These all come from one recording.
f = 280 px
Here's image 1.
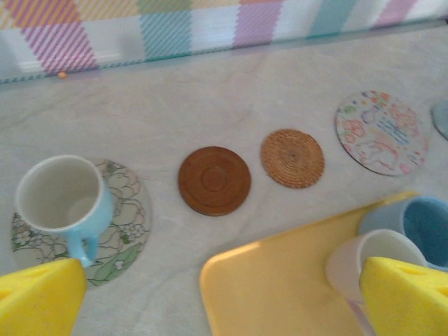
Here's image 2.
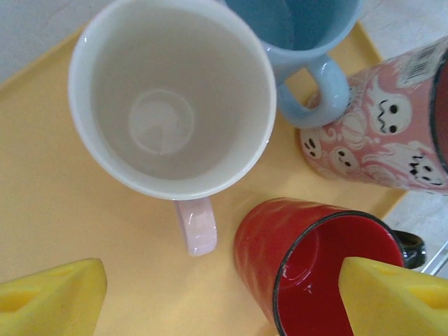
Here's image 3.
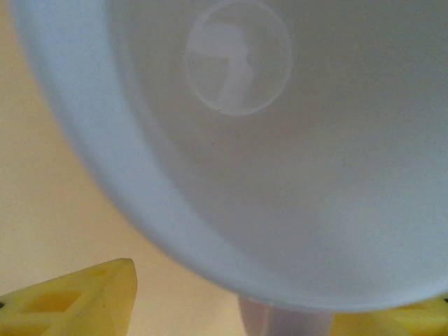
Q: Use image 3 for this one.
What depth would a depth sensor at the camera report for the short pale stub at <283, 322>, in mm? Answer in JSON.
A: {"result_mm": 171}
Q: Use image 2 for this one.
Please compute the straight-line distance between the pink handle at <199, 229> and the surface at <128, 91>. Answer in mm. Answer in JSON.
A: {"result_mm": 101}
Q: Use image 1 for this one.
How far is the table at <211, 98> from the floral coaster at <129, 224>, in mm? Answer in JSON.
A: {"result_mm": 252}
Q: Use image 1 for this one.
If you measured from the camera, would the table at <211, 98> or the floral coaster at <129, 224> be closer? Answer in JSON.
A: {"result": "floral coaster"}
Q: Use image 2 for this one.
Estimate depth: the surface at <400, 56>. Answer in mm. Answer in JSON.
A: {"result_mm": 154}
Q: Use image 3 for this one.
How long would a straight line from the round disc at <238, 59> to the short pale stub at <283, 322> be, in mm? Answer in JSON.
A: {"result_mm": 157}
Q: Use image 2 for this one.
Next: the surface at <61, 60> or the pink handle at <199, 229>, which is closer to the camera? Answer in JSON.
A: {"result": "pink handle at <199, 229>"}
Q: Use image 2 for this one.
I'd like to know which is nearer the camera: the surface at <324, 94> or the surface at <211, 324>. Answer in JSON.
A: {"result": "surface at <324, 94>"}
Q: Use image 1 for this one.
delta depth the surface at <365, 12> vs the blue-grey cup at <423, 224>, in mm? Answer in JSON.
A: {"result_mm": 201}
